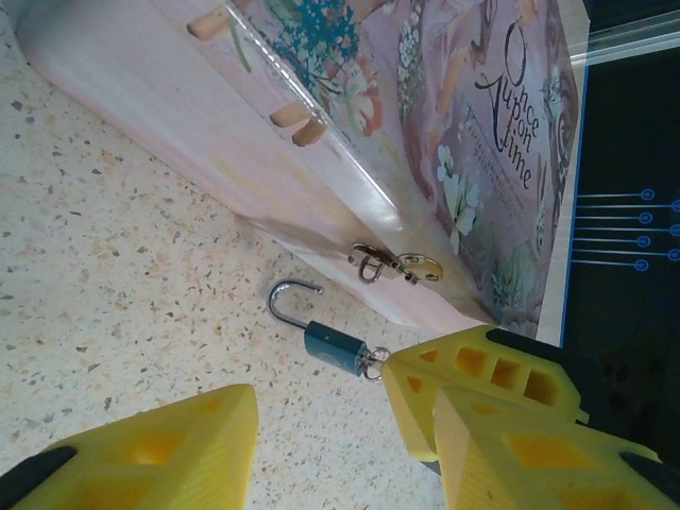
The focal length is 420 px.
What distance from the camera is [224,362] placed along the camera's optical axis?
0.176m

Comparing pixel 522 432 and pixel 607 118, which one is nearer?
pixel 522 432

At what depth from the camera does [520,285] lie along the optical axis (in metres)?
0.203

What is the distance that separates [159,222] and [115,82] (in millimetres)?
56

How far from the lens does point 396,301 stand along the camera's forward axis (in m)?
0.212

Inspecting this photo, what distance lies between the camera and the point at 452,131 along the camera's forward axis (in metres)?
0.139

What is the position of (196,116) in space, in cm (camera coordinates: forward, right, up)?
(10.8, -3.8, 3.6)

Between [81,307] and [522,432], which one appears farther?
[81,307]

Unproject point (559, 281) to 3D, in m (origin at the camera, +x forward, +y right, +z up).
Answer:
(0.604, 0.323, -0.039)

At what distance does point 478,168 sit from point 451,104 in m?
0.032

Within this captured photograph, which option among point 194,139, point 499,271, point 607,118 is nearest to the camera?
point 194,139

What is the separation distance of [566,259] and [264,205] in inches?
24.26

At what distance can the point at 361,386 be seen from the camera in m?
0.251

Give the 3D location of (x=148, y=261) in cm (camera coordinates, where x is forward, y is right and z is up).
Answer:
(14.9, -6.9, -0.3)

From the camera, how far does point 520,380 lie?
139 millimetres

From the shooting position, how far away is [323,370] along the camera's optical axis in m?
0.224

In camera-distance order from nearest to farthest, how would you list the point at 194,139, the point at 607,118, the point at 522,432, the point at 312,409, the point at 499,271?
the point at 522,432 < the point at 194,139 < the point at 499,271 < the point at 312,409 < the point at 607,118

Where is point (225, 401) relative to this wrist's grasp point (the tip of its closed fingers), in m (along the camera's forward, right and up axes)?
(-0.013, -0.023, 0.006)

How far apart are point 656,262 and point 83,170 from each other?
74.1 centimetres

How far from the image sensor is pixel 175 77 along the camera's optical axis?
9.4 centimetres

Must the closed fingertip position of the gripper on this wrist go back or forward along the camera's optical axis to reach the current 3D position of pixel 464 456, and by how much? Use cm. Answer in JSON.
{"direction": "back", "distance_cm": 2.0}

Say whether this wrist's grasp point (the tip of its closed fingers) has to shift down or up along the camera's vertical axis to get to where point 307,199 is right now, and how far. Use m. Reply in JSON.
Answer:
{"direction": "up", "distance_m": 0.052}

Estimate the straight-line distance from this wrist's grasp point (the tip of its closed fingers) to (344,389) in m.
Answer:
0.152

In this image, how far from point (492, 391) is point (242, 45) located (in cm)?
12.5

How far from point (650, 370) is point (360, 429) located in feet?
0.532

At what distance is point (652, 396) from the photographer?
131 mm

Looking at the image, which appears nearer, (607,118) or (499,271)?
(499,271)
